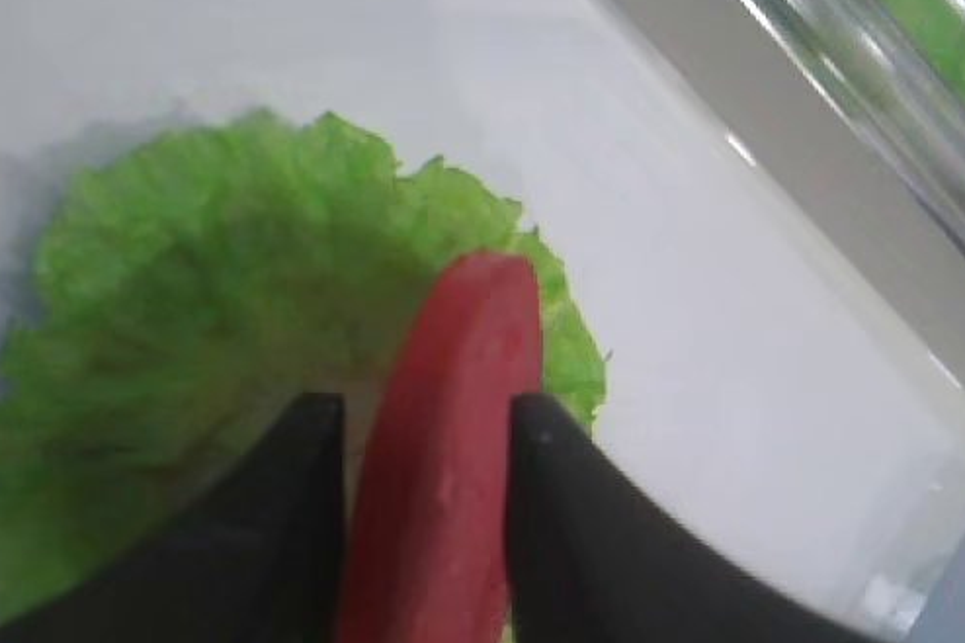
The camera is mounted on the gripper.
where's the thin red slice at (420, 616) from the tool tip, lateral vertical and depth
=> Left: 0.1 cm, down: 1.6 cm, back: 1.0 cm
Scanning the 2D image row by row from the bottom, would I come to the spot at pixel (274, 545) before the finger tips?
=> Yes
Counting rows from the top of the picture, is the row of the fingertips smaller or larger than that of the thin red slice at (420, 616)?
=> Smaller
